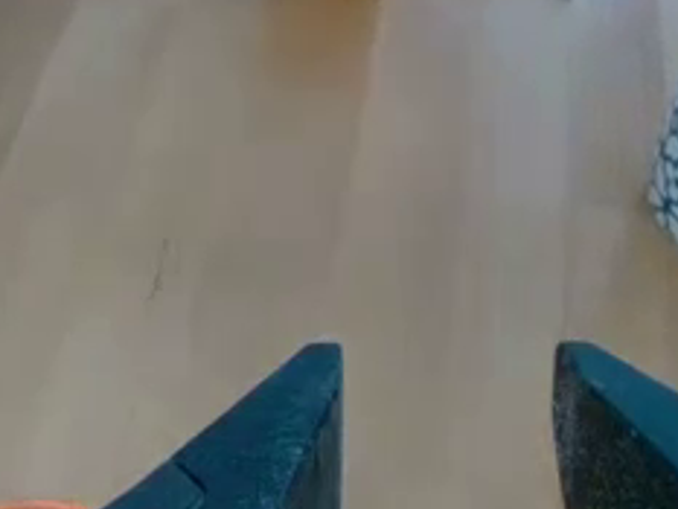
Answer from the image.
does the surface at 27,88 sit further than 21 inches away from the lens No
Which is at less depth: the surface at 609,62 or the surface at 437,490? The surface at 437,490
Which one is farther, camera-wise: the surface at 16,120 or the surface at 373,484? The surface at 16,120
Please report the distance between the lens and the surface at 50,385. Approx. 13.5 inches
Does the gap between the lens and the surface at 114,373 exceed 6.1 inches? Yes
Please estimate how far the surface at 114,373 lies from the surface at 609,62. Approx. 10.9 inches
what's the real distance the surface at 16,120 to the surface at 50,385 Approx. 4.9 inches
